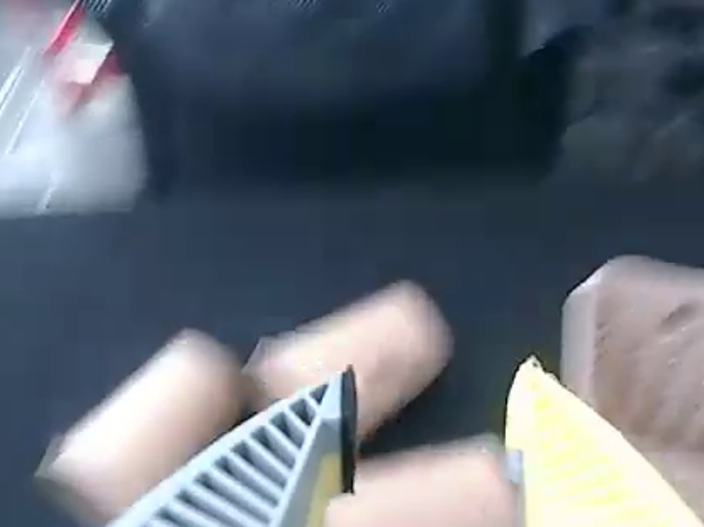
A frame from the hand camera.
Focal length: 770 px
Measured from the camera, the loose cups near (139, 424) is 0.38 metres away.
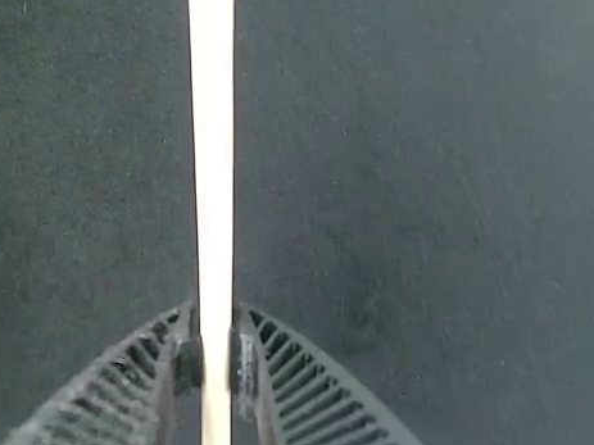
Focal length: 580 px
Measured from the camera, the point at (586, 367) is 0.34 metres away.
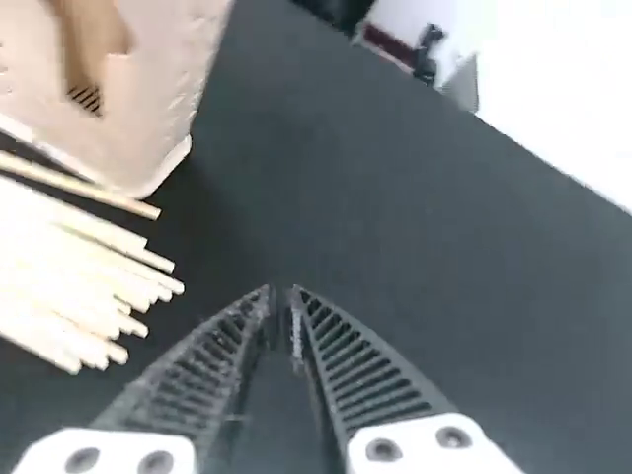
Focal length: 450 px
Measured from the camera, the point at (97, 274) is 0.24 metres away.
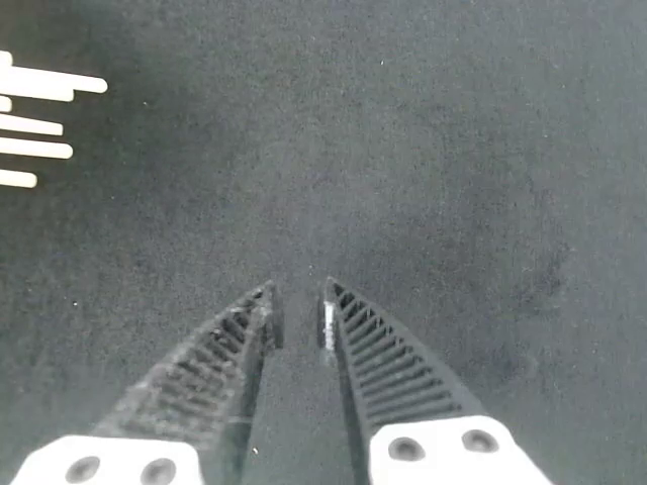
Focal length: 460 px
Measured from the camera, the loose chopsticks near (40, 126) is 0.18 metres away.
